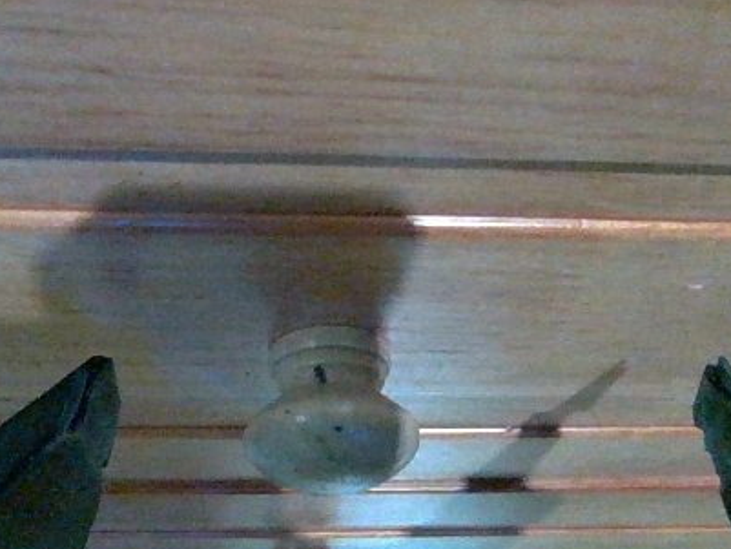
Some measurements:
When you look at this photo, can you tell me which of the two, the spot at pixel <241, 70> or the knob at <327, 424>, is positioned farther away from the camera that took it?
Probably the knob at <327, 424>.
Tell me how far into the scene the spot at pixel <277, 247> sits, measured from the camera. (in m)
Around 0.086 m.
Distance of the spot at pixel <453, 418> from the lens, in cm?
It's roughly 13.5 cm from the lens.
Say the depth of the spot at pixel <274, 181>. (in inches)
The depth is 3.0 in.
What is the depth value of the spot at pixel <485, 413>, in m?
That's 0.133 m.
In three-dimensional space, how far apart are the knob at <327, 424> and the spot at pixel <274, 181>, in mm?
My estimate is 34 mm.
